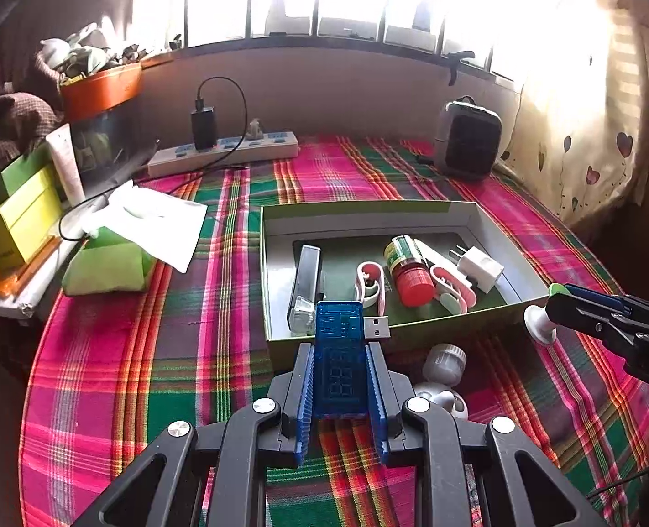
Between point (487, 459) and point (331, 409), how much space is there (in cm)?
6.5

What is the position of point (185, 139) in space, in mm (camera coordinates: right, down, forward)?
(-317, -285, 541)

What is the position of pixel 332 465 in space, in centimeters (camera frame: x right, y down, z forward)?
(0.3, 11.5, 13.1)

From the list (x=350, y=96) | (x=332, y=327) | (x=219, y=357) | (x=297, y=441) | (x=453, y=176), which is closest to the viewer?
(x=297, y=441)

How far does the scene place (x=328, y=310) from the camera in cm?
12.9

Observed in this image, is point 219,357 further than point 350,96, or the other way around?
point 350,96

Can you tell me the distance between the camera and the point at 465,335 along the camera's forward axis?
0.636 feet

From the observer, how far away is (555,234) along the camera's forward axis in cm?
34.4

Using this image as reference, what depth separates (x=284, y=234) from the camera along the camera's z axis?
0.279 metres

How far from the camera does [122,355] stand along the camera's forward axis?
0.170 meters

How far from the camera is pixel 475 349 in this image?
0.631 feet

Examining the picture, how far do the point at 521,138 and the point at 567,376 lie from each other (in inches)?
24.96

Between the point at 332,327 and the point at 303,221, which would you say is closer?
the point at 332,327

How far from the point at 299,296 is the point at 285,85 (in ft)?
1.699

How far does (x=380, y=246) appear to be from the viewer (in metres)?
0.275

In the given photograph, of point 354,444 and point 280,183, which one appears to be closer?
point 354,444

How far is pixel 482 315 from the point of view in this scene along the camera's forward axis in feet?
0.583

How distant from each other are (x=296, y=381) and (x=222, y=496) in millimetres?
52

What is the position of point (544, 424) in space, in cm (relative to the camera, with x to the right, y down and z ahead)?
(16.7, 12.0, 13.8)

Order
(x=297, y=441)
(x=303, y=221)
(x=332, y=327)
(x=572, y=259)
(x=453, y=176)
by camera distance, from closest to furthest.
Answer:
1. (x=297, y=441)
2. (x=332, y=327)
3. (x=303, y=221)
4. (x=572, y=259)
5. (x=453, y=176)

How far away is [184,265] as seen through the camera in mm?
219

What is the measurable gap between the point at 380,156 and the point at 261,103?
286 mm

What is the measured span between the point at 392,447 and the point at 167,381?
0.539ft
